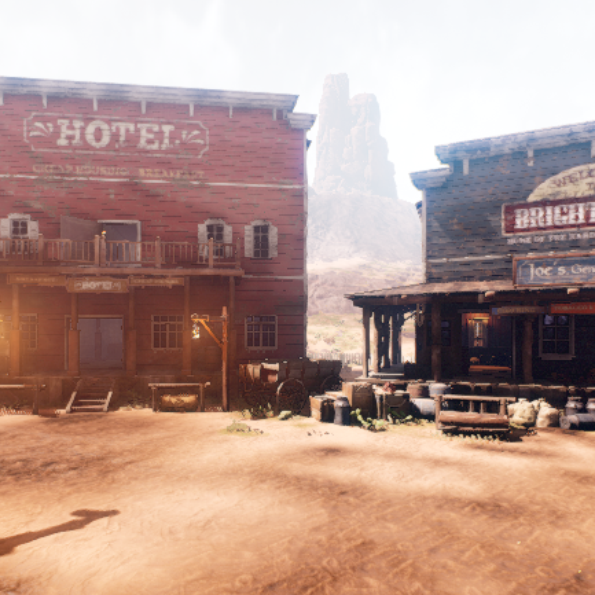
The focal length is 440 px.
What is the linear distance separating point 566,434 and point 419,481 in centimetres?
597

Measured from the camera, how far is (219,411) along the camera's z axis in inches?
544

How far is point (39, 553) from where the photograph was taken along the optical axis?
457 cm

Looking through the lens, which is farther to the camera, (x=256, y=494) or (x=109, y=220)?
(x=109, y=220)

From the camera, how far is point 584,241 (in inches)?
571

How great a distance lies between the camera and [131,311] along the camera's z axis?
51.4 feet

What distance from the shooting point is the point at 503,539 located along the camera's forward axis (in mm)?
5262

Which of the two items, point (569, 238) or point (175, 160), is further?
point (175, 160)

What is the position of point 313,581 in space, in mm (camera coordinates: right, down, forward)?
(159, 2857, 4193)

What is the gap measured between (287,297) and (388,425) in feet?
29.7

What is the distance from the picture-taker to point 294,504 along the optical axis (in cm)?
618

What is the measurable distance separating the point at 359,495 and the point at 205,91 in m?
18.0

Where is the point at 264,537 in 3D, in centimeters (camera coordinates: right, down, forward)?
(-41, 295, 512)

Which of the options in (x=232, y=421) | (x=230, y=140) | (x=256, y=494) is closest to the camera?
(x=256, y=494)

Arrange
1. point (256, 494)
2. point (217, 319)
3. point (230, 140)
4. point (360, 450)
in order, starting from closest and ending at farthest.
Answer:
point (256, 494), point (360, 450), point (217, 319), point (230, 140)

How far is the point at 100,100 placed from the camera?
18.9 m

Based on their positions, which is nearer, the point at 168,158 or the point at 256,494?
the point at 256,494

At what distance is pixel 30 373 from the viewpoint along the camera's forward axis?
53.3 feet

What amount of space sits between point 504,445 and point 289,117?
621 inches

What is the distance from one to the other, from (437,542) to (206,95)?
62.7 feet

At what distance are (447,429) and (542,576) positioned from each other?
20.9 ft

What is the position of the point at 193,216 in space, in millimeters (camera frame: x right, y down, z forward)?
(-4569, -3431, 19086)

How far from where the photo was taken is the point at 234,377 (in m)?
16.0
